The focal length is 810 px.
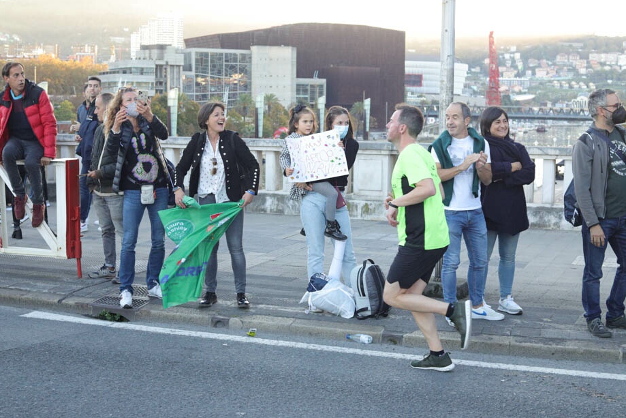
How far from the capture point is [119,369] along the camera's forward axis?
5646 millimetres

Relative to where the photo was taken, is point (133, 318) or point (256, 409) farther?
point (133, 318)

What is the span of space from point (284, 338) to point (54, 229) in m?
6.66

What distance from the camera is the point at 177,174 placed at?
23.6 feet

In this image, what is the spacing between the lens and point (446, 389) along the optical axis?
206 inches

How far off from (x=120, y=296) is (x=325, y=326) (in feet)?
6.87

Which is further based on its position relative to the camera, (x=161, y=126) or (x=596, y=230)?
(x=161, y=126)

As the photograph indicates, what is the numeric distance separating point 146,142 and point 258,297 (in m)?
1.78

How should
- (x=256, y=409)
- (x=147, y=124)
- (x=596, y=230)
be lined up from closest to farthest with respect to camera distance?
(x=256, y=409) → (x=596, y=230) → (x=147, y=124)

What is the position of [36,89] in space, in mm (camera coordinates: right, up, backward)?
(-3010, 1298, -8784)

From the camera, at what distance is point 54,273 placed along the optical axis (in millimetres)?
8664

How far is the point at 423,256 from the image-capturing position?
213 inches

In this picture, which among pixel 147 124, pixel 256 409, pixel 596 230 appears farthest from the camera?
pixel 147 124

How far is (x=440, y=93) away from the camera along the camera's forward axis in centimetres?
937

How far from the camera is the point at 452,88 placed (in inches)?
366

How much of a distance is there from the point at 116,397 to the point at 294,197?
115 inches

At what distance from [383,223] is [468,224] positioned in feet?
21.1

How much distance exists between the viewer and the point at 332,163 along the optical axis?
23.9 ft

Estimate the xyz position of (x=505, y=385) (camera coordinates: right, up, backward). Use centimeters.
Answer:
(126, -116, -534)

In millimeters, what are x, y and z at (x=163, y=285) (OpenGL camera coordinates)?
(-1302, -666, -7061)

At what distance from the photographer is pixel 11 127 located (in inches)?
345

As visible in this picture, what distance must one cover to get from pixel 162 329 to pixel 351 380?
2118 millimetres
